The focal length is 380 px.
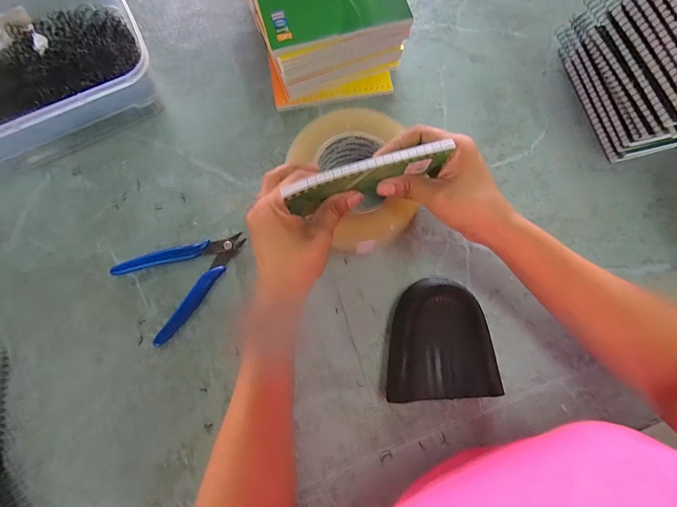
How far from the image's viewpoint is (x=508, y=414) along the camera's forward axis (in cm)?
34.7

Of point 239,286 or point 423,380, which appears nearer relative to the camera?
point 423,380

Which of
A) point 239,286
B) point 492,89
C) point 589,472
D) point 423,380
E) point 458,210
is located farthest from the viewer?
point 492,89

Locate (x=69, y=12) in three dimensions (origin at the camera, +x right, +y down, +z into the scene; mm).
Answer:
(-288, -261, 418)

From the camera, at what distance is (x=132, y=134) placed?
42.2cm

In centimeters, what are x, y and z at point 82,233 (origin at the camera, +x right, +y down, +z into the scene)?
(-25.6, -2.1, 39.6)

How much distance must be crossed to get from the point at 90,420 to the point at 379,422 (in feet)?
0.842

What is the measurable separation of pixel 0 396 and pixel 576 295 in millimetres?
503

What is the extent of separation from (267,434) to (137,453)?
5.58 inches

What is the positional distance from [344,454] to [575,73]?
473mm

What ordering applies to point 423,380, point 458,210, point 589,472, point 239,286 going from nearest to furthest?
point 589,472
point 458,210
point 423,380
point 239,286

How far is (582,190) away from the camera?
1.282ft

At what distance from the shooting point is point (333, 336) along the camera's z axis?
0.364m

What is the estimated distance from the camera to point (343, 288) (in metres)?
0.375

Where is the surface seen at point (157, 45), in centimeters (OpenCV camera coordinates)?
(-20.9, -24.3, 44.8)

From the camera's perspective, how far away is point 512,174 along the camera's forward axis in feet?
1.297

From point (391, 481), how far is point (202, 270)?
10.30 inches

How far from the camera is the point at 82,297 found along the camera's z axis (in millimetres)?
379

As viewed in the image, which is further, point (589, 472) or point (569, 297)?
point (569, 297)

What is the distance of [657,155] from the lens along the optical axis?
1.289ft

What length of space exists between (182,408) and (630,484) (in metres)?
0.333

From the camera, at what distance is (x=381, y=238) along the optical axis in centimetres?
38.0

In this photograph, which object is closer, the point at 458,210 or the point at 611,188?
the point at 458,210
